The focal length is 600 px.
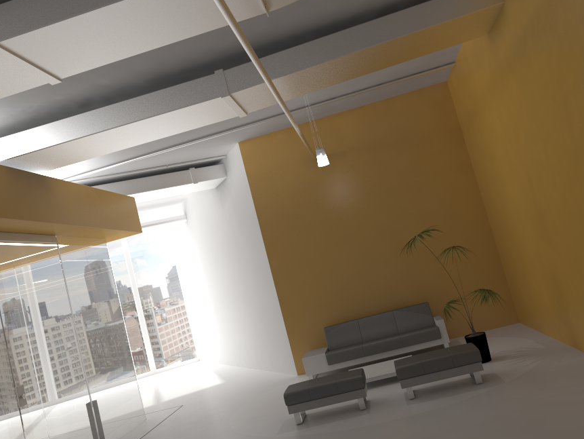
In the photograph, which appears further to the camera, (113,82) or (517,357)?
(517,357)

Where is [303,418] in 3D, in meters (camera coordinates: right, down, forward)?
(0.15, 2.51, 7.63)

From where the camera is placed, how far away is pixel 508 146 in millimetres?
8158

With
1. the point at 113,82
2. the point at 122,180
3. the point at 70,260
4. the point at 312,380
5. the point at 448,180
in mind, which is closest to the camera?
the point at 113,82

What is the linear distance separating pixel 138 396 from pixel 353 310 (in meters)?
4.10

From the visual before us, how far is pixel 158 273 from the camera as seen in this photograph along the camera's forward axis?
18.5 metres

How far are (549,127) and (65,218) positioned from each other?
21.0ft

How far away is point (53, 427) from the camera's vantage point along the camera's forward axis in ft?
25.7

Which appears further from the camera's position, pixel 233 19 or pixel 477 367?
pixel 477 367

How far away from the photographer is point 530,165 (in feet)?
24.3

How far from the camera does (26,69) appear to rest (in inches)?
204

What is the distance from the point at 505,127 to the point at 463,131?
2.81m

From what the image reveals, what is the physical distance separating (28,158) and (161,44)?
3101mm

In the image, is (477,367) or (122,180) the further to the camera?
(122,180)

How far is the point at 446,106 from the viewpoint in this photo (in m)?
11.0

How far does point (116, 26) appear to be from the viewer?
16.0 ft

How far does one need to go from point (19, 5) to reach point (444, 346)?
784 centimetres

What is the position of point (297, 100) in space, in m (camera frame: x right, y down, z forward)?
(0.09, -1.94, 9.74)

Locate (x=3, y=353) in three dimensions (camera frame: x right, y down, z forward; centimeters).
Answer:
(-348, 162, 721)

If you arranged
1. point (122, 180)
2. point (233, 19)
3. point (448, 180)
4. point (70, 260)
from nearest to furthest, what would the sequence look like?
point (233, 19) < point (70, 260) < point (448, 180) < point (122, 180)

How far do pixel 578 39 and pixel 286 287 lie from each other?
282 inches

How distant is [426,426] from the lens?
238 inches

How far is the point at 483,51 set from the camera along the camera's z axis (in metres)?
8.07
